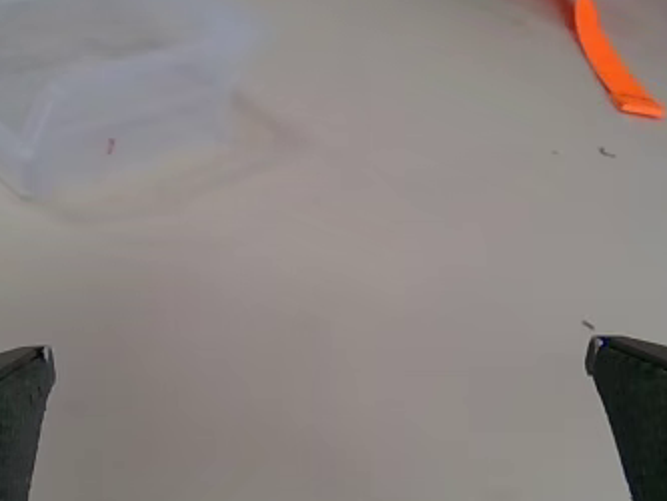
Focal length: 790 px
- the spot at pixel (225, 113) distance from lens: 0.340 m.
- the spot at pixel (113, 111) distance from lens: 0.264 m.
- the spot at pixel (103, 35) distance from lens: 0.356 m.
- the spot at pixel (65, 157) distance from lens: 0.261 m.
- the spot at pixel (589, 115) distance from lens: 0.445 m.
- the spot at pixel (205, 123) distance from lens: 0.314 m.
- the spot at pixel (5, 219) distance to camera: 0.252 m.
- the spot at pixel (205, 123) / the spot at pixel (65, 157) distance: 0.068 m.
